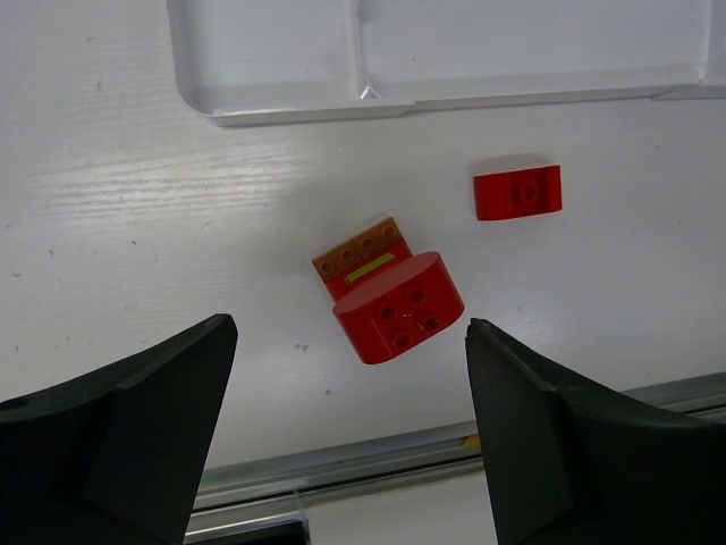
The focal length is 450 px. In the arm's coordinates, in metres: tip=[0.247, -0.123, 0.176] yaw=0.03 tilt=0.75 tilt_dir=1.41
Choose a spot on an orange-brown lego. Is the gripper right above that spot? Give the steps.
Orange-brown lego: at (364, 250)
Where the gripper would land: (315, 267)
Gap right in the picture ≈ 0.033 m
Gap up in the picture ≈ 0.012 m
Picture right, in the arm's axes = (cos(yaw), sin(yaw)) = (cos(0.03), sin(0.03)) = (1.000, 0.030)
Picture up, in the arm's axes = (-sin(yaw), cos(yaw)) = (-0.030, 1.000)
Move = gap right × picture right + gap up × picture up = 0.033 × (1.000, 0.030) + 0.012 × (-0.030, 1.000) = (0.033, 0.013) m
New position = tip + move = (0.247, -0.123) + (0.033, 0.013) = (0.280, -0.110) m
Length of the move = √(0.033² + 0.013²) = 0.035 m
Lined up (within 0.02 m)? 0.035 ≥ 0.02, so no
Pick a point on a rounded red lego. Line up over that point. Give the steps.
Rounded red lego: at (399, 310)
Where the gripper would land: (315, 267)
Gap right in the picture ≈ 0.034 m
Gap up in the picture ≈ -0.009 m
Picture right, in the arm's axes = (cos(yaw), sin(yaw)) = (cos(0.03), sin(0.03)) = (1.000, 0.030)
Picture up, in the arm's axes = (-sin(yaw), cos(yaw)) = (-0.030, 1.000)
Move = gap right × picture right + gap up × picture up = 0.034 × (1.000, 0.030) + (-0.009) × (-0.030, 1.000) = (0.034, -0.008) m
New position = tip + move = (0.247, -0.123) + (0.034, -0.008) = (0.281, -0.131) m
Length of the move = √(0.034² + (-0.008)²) = 0.035 m
Lined up before the move (within 0.02 m)? 0.035 ≥ 0.02, so no
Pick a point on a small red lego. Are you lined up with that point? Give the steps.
Small red lego: at (518, 191)
Where the gripper would land: (315, 267)
Gap right in the picture ≈ 0.138 m
Gap up in the picture ≈ 0.052 m
Picture right, in the arm's axes = (cos(yaw), sin(yaw)) = (cos(0.03), sin(0.03)) = (1.000, 0.030)
Picture up, in the arm's axes = (-sin(yaw), cos(yaw)) = (-0.030, 1.000)
Move = gap right × picture right + gap up × picture up = 0.138 × (1.000, 0.030) + 0.052 × (-0.030, 1.000) = (0.136, 0.056) m
New position = tip + move = (0.247, -0.123) + (0.136, 0.056) = (0.383, -0.067) m
Length of the move = √(0.136² + 0.056²) = 0.147 m
Lined up (within 0.02 m)? 0.147 ≥ 0.02, so no
